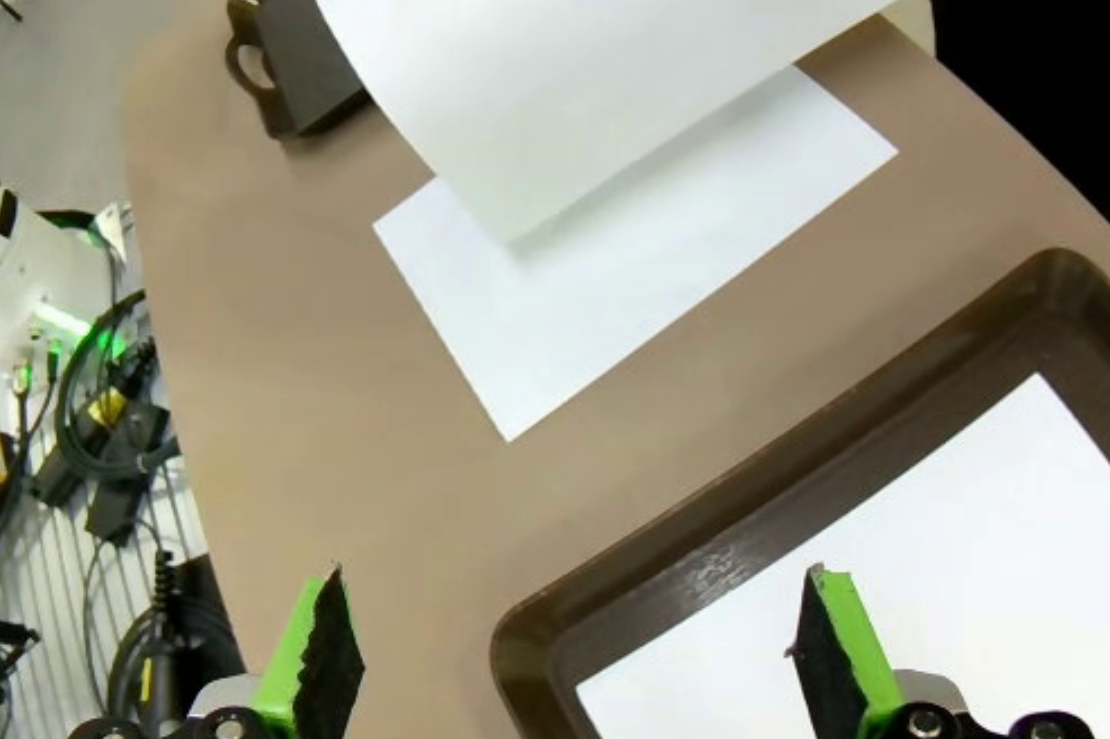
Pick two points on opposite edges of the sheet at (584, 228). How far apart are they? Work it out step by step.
Real size ≈ 29.9 cm
Opposite edges: (440, 333), (800, 73)
Size in pixels = √((800 − 440)² + (333 − 73)²) = 444 px
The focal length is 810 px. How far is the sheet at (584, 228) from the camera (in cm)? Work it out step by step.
Depth = focal length × real size ÷ size in pixels = 810 × 29.9 ÷ 444 = 54.5 cm
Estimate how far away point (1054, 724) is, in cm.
8.4
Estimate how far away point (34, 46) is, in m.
3.009
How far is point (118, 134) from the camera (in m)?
2.372
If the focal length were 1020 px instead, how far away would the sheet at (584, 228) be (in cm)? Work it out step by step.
Depth = focal length × real size ÷ size in pixels = 1020 × 29.9 ÷ 444 = 68.7 cm
